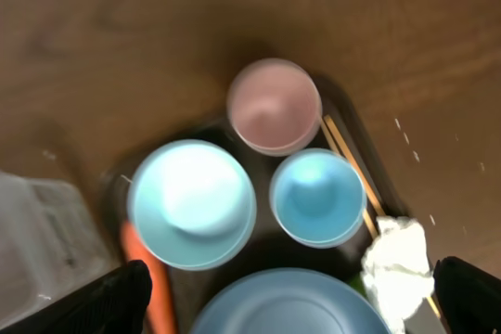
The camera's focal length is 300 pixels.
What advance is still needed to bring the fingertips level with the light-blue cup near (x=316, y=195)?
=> 17.9 centimetres
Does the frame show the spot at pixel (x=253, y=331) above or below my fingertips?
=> below
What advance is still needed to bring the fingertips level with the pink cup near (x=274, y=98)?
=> 19.4 centimetres
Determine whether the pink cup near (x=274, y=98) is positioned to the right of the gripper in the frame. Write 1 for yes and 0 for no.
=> 0
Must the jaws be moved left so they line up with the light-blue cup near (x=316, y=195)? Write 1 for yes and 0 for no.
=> 0
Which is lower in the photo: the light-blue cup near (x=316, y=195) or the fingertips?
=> the fingertips
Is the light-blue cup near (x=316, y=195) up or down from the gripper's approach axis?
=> down
